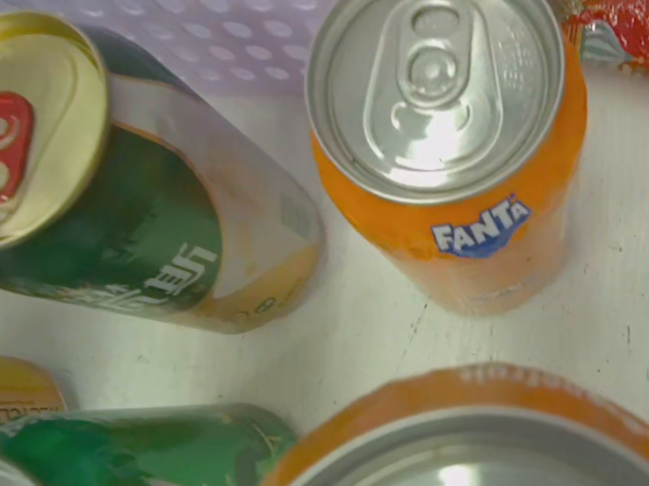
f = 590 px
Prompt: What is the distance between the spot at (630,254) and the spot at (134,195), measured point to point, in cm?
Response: 16.6cm

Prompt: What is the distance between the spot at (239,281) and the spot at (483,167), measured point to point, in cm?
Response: 10.2cm

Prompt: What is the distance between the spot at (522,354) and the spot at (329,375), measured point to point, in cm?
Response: 7.4cm

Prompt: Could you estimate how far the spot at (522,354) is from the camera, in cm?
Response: 20.9cm

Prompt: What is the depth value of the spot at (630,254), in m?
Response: 0.203m

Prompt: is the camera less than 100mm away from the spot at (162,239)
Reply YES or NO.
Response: NO

